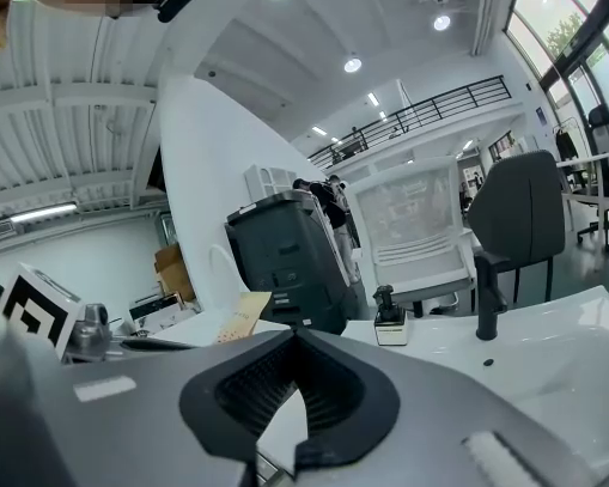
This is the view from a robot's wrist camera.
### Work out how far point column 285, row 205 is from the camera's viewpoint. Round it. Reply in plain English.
Point column 285, row 205 is at a depth of 1.0 meters.

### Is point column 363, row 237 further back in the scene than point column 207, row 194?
No

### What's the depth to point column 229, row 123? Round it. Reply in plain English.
The distance between the lens and point column 229, row 123 is 2.4 meters.

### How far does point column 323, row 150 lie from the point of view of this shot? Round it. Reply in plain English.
The camera sees point column 323, row 150 at a depth of 5.9 meters.

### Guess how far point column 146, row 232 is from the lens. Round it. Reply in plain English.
The distance between the lens and point column 146, row 232 is 3.2 meters.

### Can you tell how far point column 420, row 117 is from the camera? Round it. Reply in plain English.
The range from the camera to point column 420, row 117 is 4.1 meters.

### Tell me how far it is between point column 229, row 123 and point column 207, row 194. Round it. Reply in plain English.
From point column 229, row 123 to point column 207, row 194 it is 2.1 meters.

